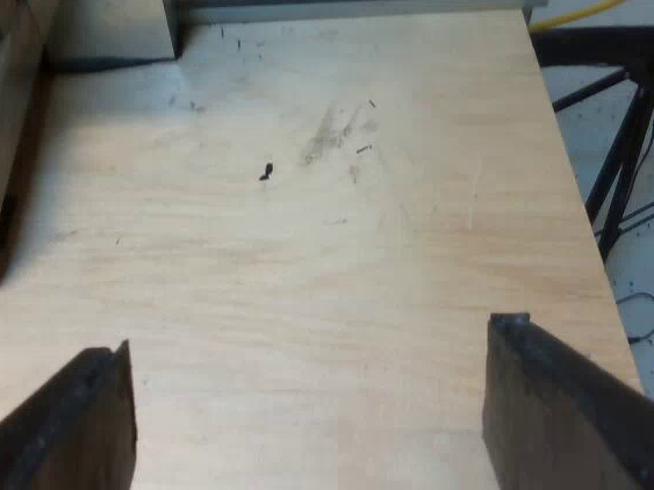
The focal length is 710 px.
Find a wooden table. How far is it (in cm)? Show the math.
Position in the image: (294, 246)
Opposite edges: (13, 250), (597, 250)
Span in the image = 597 - 13 = 584 px
Physical span ~ 29.0 cm
Depth = focal length * physical span / span in the image = 710 * 29.0 / 584 = 35.3 cm
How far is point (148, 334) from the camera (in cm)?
32.9
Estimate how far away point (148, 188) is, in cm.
38.5
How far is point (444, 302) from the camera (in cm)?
33.3
